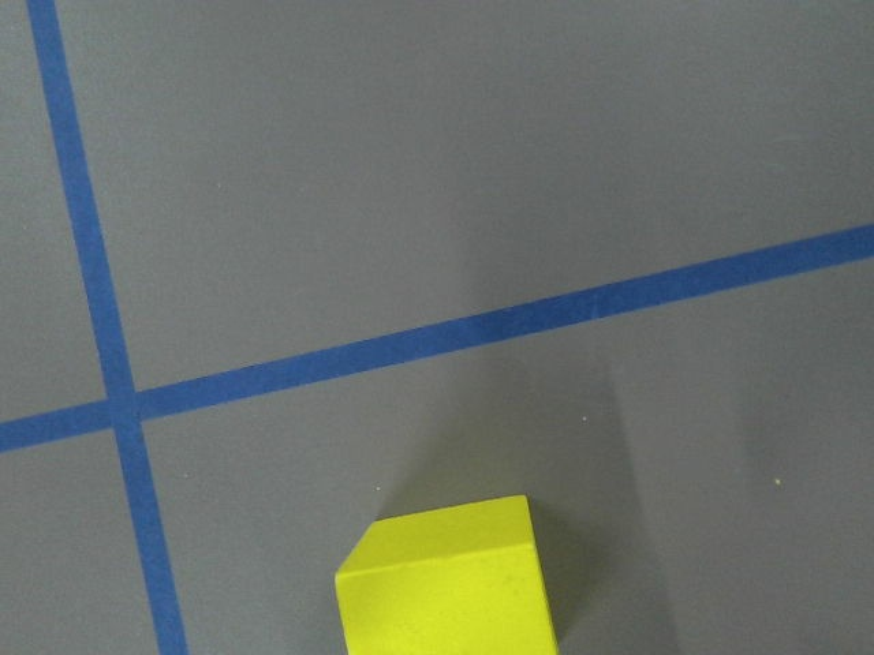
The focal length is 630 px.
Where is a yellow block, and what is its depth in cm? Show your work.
Location: (439, 580)
Edge pixels: (341, 609), (541, 574)
Size in the image = sqrt((541 - 341)^2 + (609 - 574)^2) = 203 px
Real size ≈ 5.0 cm
Distance from the camera = focal length * real size / size in the image = 630 * 5.0 / 203 = 15.5 cm
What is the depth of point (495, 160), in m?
0.205
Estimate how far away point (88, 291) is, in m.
0.217
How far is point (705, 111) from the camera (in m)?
0.199
